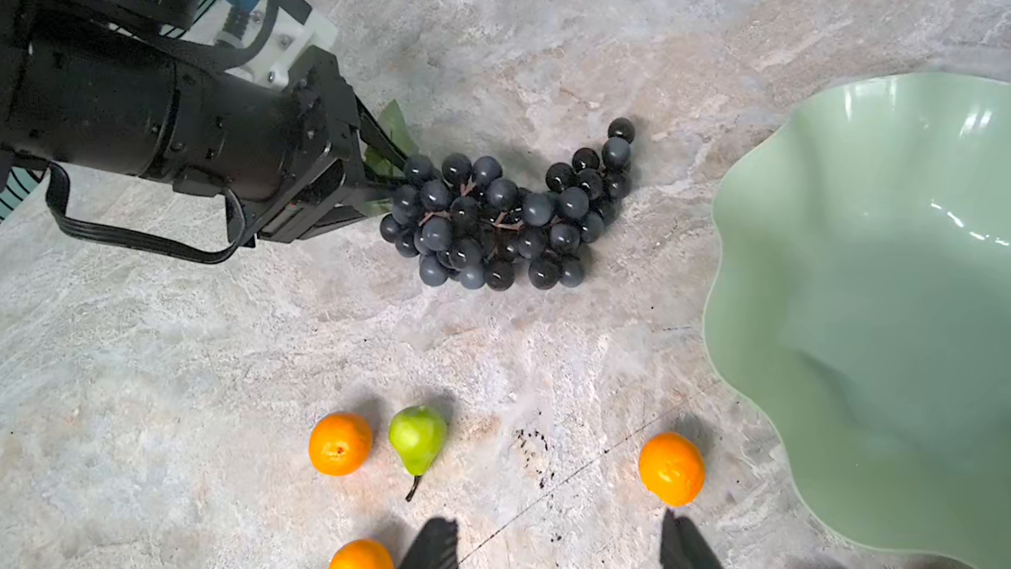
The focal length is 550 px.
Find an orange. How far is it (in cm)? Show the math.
Position in the image: (671, 470)
Edges: (653, 492), (692, 443)
Apparent size = √((692 − 653)² + (492 − 443)²) = 63 px
Actual size ≈ 2.9 cm
Depth = focal length × actual size / apparent size = 550 × 2.9 / 63 = 25.3 cm
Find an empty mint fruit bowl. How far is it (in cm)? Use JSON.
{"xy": [1000, 345], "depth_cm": 28.7}
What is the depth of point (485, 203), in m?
0.32
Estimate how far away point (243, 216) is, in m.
0.29
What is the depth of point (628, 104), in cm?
39.3
